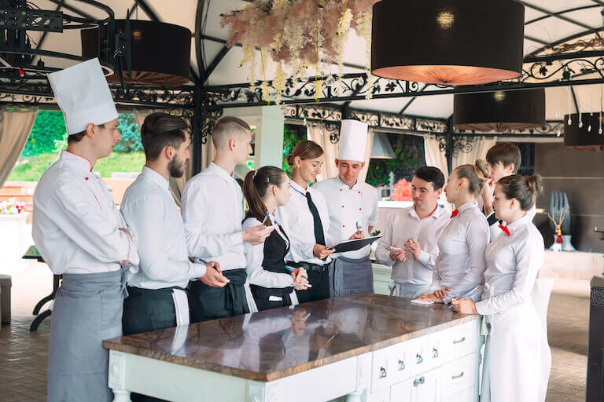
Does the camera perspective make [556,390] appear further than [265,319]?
Yes

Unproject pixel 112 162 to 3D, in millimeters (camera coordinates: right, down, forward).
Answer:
(-4158, -852, 14375)

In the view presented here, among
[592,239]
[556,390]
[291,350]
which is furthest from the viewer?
[592,239]

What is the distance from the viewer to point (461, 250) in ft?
11.5

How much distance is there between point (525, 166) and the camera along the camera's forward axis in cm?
1313

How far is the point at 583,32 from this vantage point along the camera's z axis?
8.95 meters

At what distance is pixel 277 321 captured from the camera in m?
2.74

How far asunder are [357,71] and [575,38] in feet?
10.2

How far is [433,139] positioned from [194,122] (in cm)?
488

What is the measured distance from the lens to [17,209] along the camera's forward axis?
12219 millimetres

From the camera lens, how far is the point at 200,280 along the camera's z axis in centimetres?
294

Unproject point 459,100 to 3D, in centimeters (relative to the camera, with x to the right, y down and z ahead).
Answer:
(144, -91, 598)

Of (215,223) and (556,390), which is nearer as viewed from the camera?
(215,223)

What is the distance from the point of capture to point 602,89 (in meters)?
10.5

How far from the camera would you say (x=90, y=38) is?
14.3ft

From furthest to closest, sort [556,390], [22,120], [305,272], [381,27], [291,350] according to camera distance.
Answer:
[22,120] > [556,390] > [305,272] > [381,27] > [291,350]

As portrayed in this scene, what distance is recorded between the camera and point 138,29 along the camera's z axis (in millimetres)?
4324

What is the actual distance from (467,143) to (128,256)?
35.1ft

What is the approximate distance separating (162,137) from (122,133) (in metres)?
11.7

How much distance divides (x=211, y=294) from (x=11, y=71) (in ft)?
9.48

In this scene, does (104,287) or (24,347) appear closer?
(104,287)

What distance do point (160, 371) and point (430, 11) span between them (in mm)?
1680

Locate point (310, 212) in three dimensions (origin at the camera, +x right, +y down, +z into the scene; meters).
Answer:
(0.05, 0.07, 4.21)
